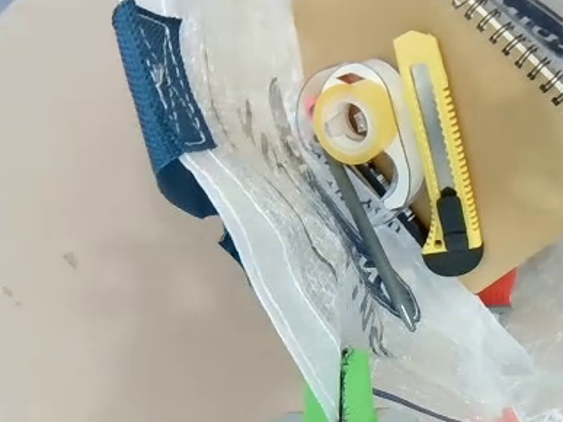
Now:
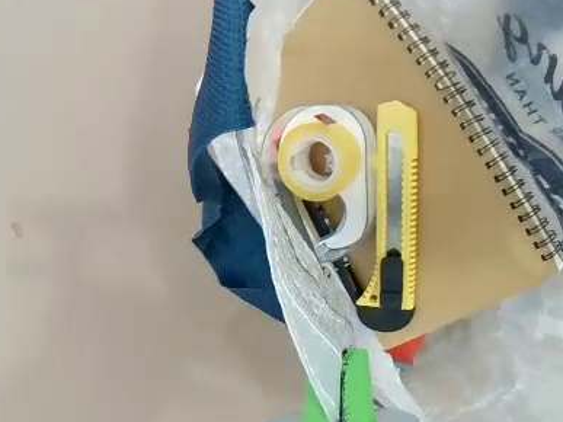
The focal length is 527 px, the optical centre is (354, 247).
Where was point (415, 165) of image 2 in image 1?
[448, 93]
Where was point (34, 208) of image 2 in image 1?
[81, 236]
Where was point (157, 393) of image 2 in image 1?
[245, 390]
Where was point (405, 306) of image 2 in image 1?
[472, 244]
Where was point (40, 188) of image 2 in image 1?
[82, 215]
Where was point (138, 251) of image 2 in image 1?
[195, 252]
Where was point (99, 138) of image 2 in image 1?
[129, 152]
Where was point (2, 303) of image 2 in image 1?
[71, 336]
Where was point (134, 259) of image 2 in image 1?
[192, 261]
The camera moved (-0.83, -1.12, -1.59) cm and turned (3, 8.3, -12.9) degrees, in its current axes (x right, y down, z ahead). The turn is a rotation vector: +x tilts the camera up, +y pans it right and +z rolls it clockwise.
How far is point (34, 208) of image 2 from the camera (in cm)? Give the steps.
Same point in image 1: (81, 236)
Lens distortion: too large to triangulate
Depth ≈ 32.0 cm
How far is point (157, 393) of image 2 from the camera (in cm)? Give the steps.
Same point in image 1: (245, 390)
Lens distortion: too large to triangulate
Depth ≈ 35.1 cm
